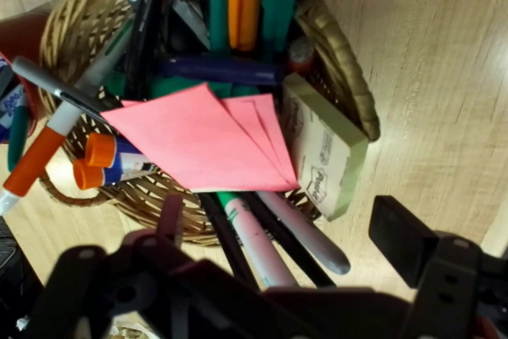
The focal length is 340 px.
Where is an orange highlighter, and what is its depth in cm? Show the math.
Location: (242, 45)
Edges: (228, 25), (257, 25)
Span in the image = 257 - 228 = 29 px
Physical span ≈ 1.2 cm
Distance = focal length * physical span / span in the image = 340 * 1.2 / 29 = 14.1 cm
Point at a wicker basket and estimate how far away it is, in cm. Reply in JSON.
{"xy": [83, 21], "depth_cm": 17.6}
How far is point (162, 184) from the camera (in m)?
0.243
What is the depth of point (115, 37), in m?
0.203
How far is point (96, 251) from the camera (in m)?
0.107
